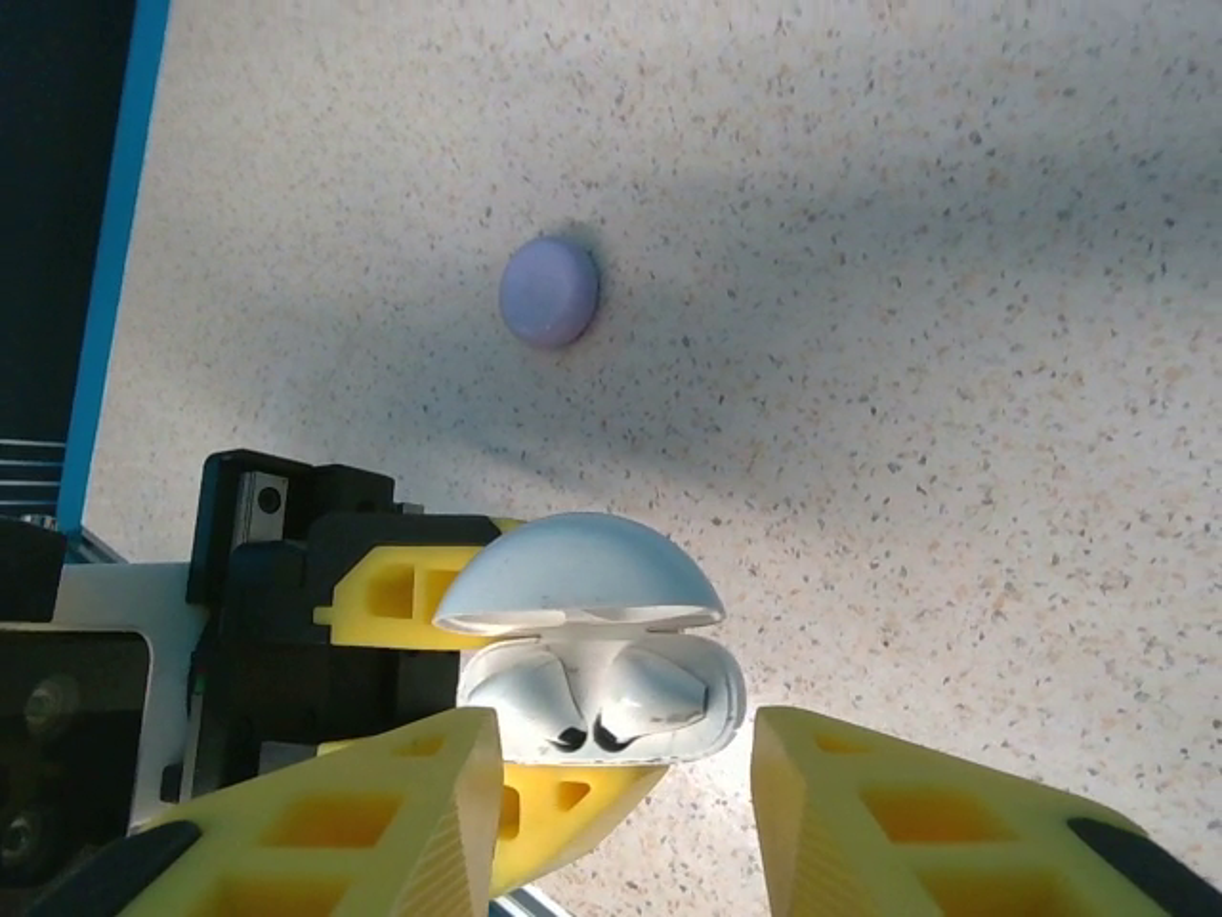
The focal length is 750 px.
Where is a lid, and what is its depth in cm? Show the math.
Position in the image: (569, 568)
Opposite edges: (459, 576), (700, 568)
Size in pixels = sqrt((700 - 459)**2 + (576 - 568)**2) = 241 px
Real size ~ 3.8 cm
Depth = focal length * real size / size in pixels = 750 * 3.8 / 241 = 11.8 cm
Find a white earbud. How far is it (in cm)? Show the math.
Position in the image: (527, 696)
Opposite edges: (505, 669), (548, 742)
Size in pixels = sqrt((548 - 505)**2 + (742 - 669)**2) = 85 px
Real size ~ 1.4 cm
Depth = focal length * real size / size in pixels = 750 * 1.4 / 85 = 12.4 cm
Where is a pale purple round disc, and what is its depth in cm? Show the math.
Position in the image: (548, 281)
Opposite edges: (549, 237), (549, 348)
Size in pixels = 348 - 237 = 111 px
Real size ~ 4.8 cm
Depth = focal length * real size / size in pixels = 750 * 4.8 / 111 = 32.4 cm
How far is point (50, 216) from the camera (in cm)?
62.0
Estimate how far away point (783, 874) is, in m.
0.079
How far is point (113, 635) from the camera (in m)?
0.145
